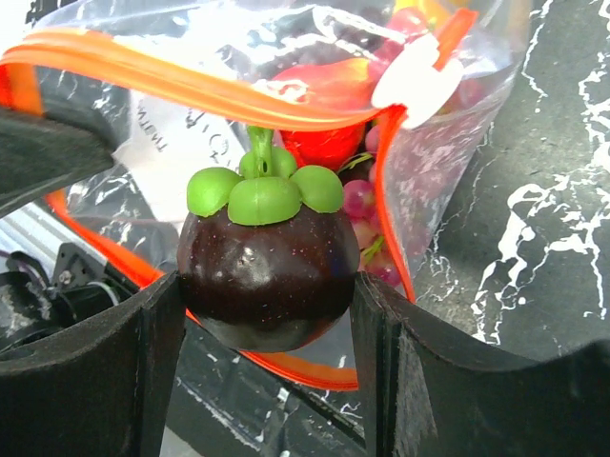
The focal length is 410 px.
**Question:** Looking at this photo, is pixel (539, 194) or pixel (245, 92) farther from where the picture was taken?
A: pixel (245, 92)
B: pixel (539, 194)
**Answer:** B

**Question:** Looking at this photo, is pixel (47, 250) or pixel (310, 307) farther from where the picture was taken?
A: pixel (310, 307)
B: pixel (47, 250)
**Answer:** B

**Question:** Looking at this photo, is pixel (514, 91) or pixel (593, 411) farther from where the picture was taken?
A: pixel (514, 91)
B: pixel (593, 411)
**Answer:** A

**Question:** Could you estimate how far pixel (195, 97) is from the camera?
A: 4.5 cm
B: 9.7 cm
C: 1.0 cm
D: 2.1 cm
**Answer:** B

**Question:** Could you tell me how far apart pixel (245, 92) and pixel (539, 194) really are?
A: 12.7 cm
B: 22.6 cm
**Answer:** B

